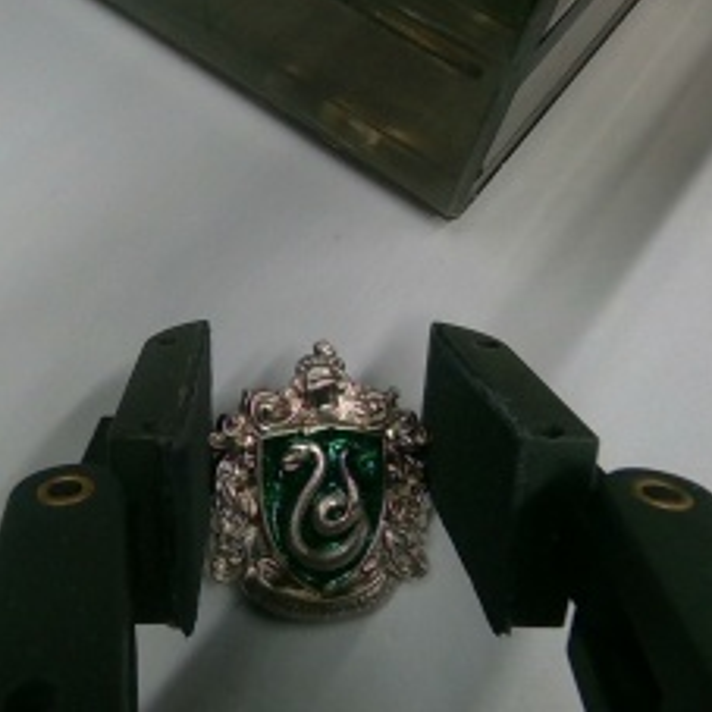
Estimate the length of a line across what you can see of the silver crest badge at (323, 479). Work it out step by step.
Actual size ≈ 2.8 cm
Edges: (217, 479), (421, 479)
Size in pixels = 421 − 217 = 204 px
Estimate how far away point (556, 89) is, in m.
0.134
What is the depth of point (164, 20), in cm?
14.0
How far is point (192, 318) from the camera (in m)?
0.124
